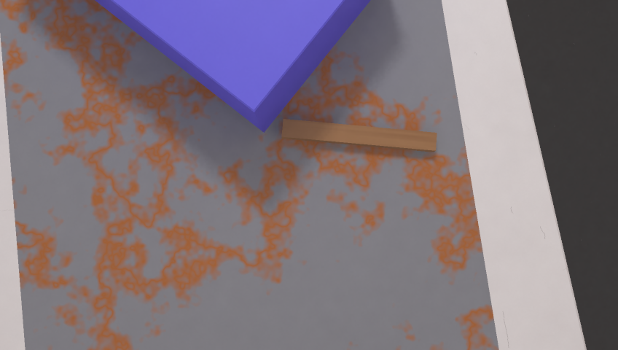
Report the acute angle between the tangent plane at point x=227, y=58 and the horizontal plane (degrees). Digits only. 0
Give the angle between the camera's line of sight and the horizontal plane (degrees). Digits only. 84
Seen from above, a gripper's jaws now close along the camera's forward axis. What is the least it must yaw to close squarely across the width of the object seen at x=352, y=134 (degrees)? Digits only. 5
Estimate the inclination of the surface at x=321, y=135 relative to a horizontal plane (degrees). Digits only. 0
